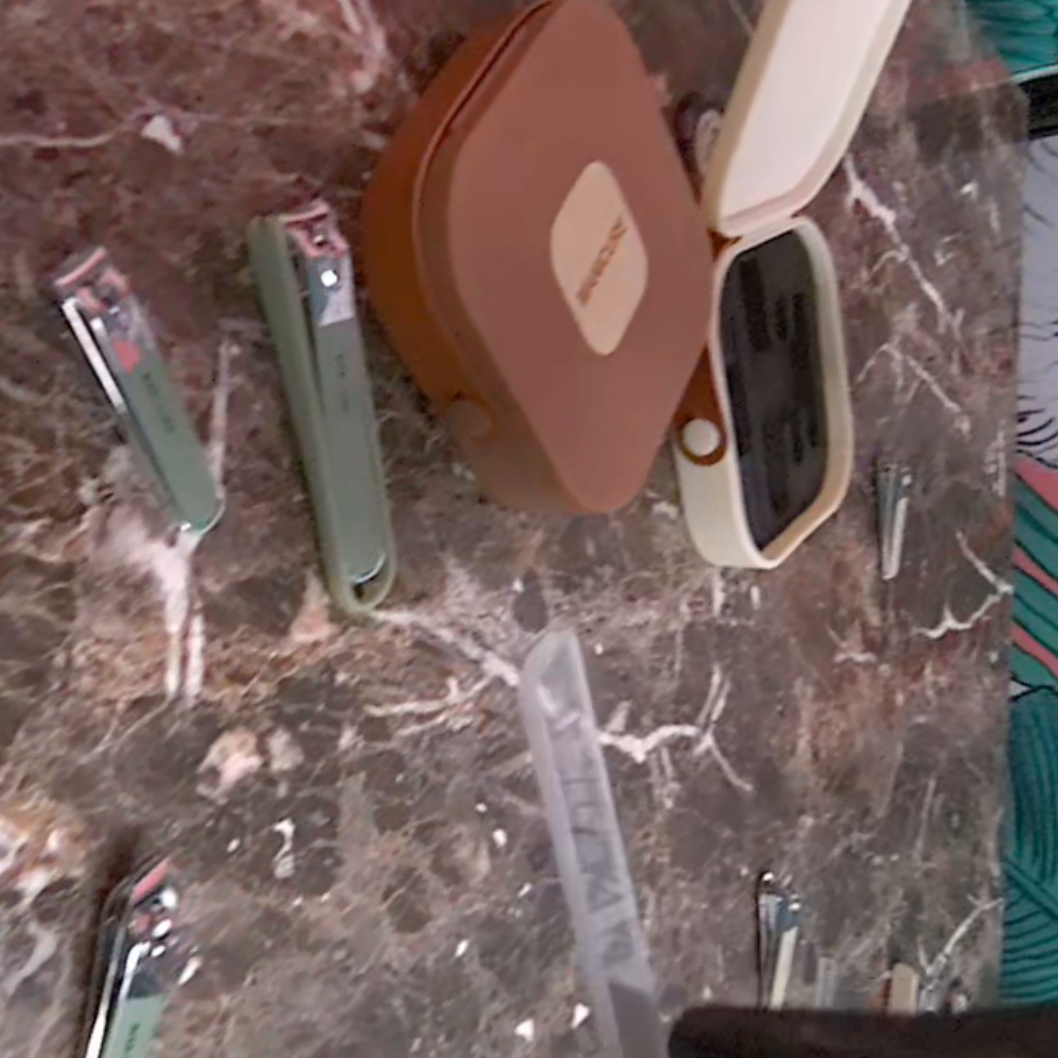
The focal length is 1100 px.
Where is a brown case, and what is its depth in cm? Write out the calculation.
Location: (535, 222)
Edge pixels: (445, 65), (653, 458)
Size in pixels = sqrt((653 - 445)**2 + (458 - 65)**2) = 445 px
Real size ~ 11.3 cm
Distance from the camera = focal length * real size / size in pixels = 1100 * 11.3 / 445 = 27.9 cm
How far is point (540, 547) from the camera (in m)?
0.32
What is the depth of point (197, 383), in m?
0.23
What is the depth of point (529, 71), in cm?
26.9
